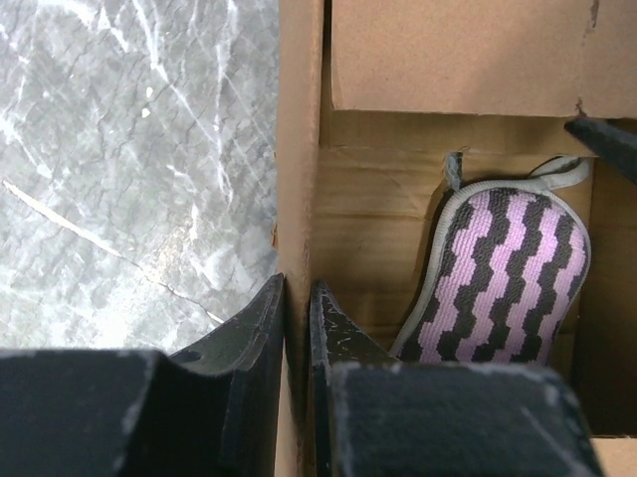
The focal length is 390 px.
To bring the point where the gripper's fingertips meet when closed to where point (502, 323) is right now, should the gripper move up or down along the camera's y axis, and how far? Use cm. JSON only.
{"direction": "down", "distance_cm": 2.5}

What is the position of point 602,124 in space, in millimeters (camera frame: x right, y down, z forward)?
(85, -35, 114)

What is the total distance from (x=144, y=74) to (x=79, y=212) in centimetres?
7.8

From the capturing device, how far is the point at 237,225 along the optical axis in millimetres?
210

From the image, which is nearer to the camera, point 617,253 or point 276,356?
point 276,356

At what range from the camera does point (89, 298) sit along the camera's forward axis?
201 mm

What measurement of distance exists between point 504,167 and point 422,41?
0.119 metres

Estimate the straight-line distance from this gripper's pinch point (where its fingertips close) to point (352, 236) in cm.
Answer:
7.0

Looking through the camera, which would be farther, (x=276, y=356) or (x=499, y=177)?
(x=499, y=177)

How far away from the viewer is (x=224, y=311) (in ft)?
0.700

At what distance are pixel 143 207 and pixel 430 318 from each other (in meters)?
0.160

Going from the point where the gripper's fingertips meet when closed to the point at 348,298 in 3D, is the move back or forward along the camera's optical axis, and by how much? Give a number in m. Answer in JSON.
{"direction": "forward", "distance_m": 0.066}

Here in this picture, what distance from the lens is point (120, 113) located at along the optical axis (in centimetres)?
19.5

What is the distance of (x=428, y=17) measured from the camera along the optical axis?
113 millimetres

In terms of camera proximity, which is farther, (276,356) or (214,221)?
(214,221)

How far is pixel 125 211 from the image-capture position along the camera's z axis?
200mm

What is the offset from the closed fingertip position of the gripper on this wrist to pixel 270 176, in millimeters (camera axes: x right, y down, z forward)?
(-19, -52, 61)

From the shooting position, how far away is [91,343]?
0.668ft

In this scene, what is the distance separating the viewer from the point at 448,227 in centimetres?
20.0

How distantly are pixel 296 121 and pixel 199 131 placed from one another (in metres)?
0.099

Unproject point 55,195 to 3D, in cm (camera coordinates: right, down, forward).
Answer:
(-13.2, -2.3, 19.4)

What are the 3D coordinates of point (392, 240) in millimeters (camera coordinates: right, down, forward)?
(41, 0, 212)

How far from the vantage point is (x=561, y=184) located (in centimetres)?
20.7

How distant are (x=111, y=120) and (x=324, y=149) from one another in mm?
108

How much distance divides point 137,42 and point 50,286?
0.132m
